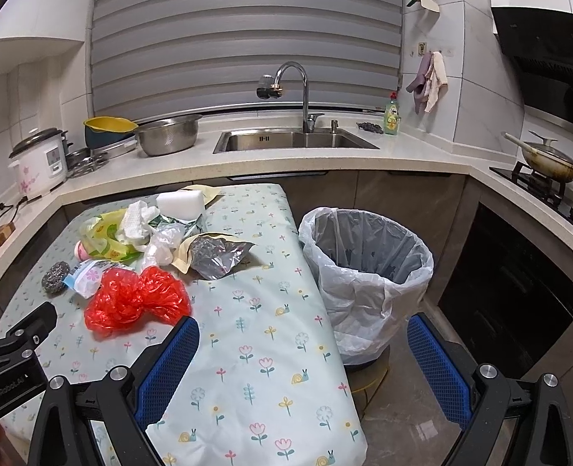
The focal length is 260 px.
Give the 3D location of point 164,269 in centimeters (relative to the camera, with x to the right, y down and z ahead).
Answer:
(-20.8, 6.0, 40.5)

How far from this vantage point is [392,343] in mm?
1055

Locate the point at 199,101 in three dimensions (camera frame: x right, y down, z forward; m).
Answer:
(-0.434, -0.651, 1.113)

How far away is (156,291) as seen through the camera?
11.83 inches

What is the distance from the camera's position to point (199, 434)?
0.19m

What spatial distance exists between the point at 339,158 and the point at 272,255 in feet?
1.43

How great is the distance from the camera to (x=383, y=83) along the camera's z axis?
3.897ft

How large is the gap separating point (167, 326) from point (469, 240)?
1.10 meters

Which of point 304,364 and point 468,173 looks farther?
point 468,173

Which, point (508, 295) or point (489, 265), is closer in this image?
point (508, 295)

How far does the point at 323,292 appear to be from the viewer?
14.57 inches

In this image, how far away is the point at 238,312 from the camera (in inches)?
13.03

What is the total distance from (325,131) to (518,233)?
0.94 meters

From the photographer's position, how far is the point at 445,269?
1059 mm

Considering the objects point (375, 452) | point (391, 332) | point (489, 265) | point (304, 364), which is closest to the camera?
point (304, 364)

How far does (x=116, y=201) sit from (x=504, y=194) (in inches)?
50.69

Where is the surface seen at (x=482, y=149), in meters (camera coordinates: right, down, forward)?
(0.922, -0.417, 0.926)

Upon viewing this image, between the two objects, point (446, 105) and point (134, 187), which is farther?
point (446, 105)

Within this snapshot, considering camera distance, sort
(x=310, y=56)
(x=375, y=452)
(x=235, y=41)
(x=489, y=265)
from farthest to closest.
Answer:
(x=310, y=56)
(x=235, y=41)
(x=489, y=265)
(x=375, y=452)

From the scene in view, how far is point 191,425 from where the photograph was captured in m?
0.19

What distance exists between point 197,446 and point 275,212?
0.47 meters

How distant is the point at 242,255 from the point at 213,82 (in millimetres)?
1067

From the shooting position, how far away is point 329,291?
1.205 feet
